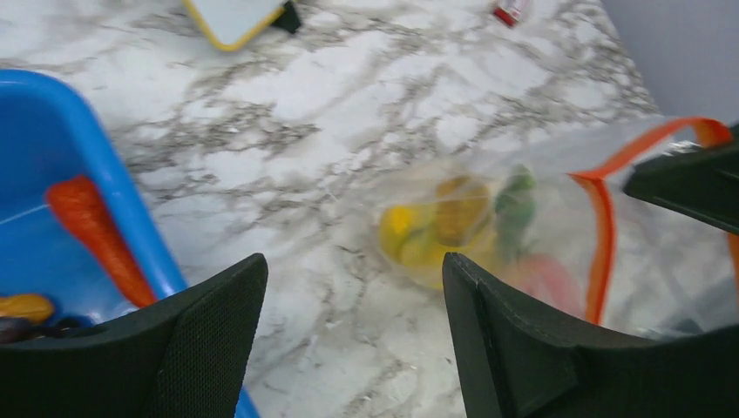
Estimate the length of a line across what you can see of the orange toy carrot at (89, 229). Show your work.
Actual size: about 10.9 cm
Edge pixels: (64, 182), (129, 301)
Size in the image = sqrt((129 - 64)^2 + (301 - 182)^2) = 136 px
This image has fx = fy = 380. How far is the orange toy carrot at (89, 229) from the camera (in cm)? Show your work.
Distance = focal length * actual size / size in the image = 380 * 10.9 / 136 = 30.5 cm
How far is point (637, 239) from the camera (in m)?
0.520
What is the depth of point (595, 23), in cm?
61.7
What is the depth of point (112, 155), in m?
0.235
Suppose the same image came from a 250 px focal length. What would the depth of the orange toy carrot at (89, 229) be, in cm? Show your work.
Distance = focal length * actual size / size in the image = 250 * 10.9 / 136 = 20.0 cm
